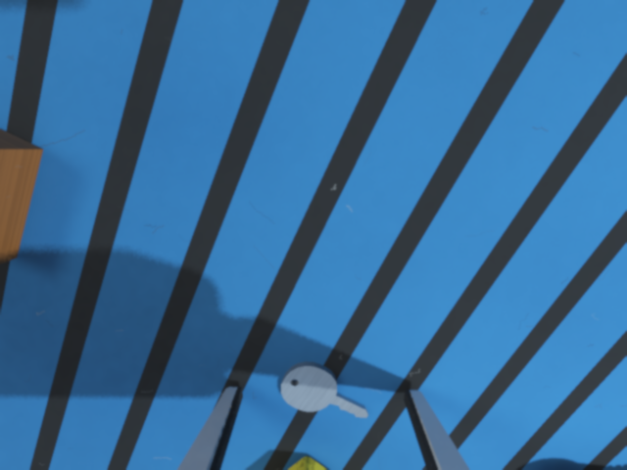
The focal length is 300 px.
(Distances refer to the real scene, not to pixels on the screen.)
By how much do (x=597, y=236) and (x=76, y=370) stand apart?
0.243 meters

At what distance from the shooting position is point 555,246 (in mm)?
124

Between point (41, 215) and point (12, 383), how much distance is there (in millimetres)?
93

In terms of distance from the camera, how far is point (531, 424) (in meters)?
0.151

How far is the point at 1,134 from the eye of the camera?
0.108 metres

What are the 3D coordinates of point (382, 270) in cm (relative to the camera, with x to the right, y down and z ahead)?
(3.0, 1.5, 12.8)

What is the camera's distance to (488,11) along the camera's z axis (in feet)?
0.329

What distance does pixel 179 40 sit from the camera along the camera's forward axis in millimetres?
104

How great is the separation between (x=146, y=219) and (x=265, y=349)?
78 millimetres

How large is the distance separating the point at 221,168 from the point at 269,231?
0.102ft

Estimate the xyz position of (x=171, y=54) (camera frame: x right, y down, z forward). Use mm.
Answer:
(-50, -64, 105)

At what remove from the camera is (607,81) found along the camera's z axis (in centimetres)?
10.6

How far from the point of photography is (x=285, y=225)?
0.122m

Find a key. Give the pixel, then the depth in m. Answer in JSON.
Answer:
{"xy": [315, 390], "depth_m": 0.142}

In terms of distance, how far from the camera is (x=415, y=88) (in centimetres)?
10.7
